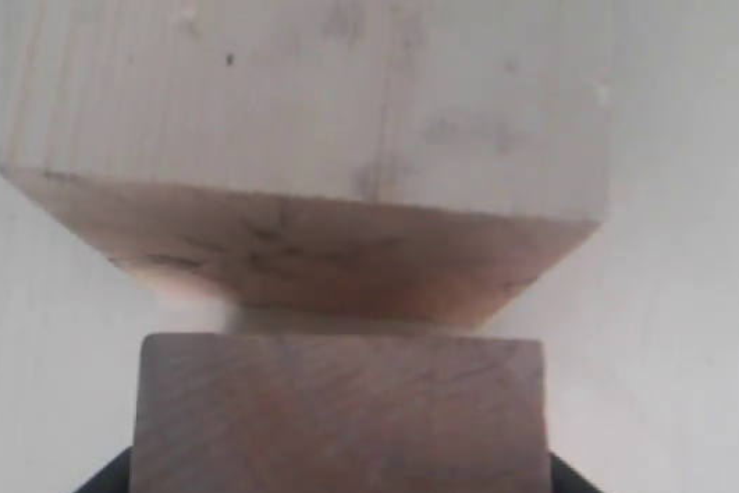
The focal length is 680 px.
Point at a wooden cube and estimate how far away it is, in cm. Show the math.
Location: (390, 159)
Endpoints: (0, 162), (606, 162)
Apparent size = 606 - 0 = 606 px
Real size ≈ 7.3 cm
Depth = focal length × real size / apparent size = 680 × 7.3 / 606 = 8.2 cm
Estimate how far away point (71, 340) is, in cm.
16.6
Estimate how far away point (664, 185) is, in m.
0.17
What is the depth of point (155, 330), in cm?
16.6
